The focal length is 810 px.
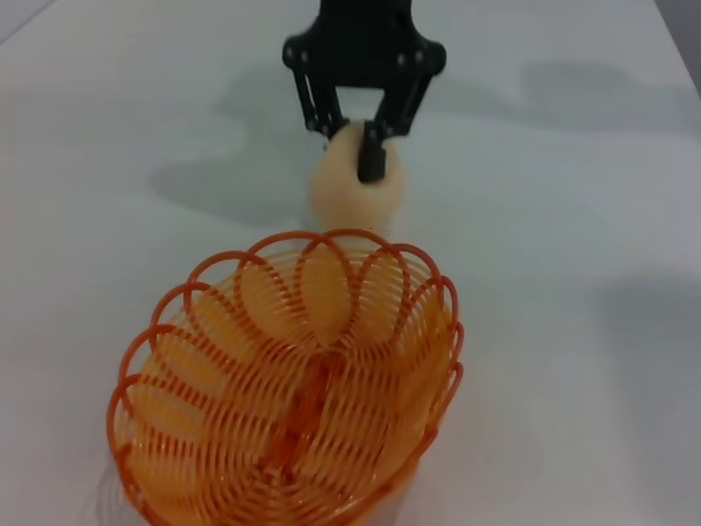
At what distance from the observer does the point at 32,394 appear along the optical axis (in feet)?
1.243

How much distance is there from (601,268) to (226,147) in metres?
0.267

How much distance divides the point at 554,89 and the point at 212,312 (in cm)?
38.1

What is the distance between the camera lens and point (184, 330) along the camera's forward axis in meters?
0.362

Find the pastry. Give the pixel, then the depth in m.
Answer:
(347, 204), 0.439 m

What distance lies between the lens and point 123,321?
16.59 inches

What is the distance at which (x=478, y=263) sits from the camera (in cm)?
46.3

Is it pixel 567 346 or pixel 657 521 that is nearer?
pixel 657 521

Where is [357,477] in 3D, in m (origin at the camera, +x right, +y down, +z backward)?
(0.003, 0.088, -0.334)

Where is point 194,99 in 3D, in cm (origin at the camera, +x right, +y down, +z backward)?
(-12.2, -12.9, -63.3)

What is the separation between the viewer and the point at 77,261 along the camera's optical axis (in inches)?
18.24

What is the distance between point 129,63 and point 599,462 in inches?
20.28

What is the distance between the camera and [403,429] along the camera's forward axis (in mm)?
344

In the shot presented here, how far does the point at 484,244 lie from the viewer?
47.7cm

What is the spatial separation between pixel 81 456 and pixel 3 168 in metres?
0.274

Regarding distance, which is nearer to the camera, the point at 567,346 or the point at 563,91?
the point at 567,346

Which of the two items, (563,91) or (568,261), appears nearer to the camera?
(568,261)

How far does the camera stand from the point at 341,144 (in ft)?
1.442
